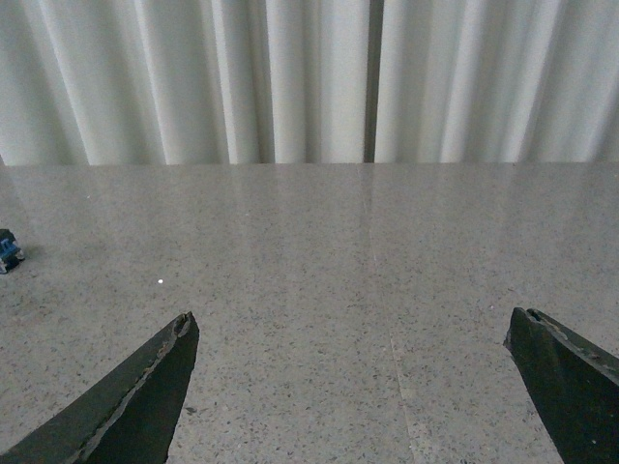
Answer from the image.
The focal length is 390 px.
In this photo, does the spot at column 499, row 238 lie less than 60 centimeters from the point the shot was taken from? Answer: Yes
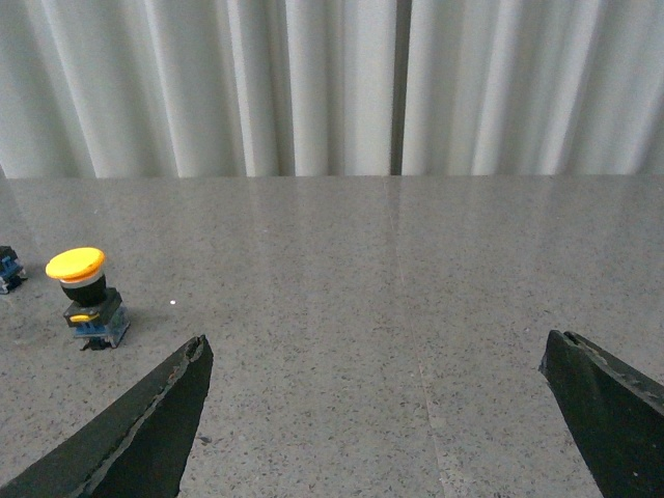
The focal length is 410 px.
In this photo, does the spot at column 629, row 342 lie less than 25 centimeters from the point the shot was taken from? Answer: No
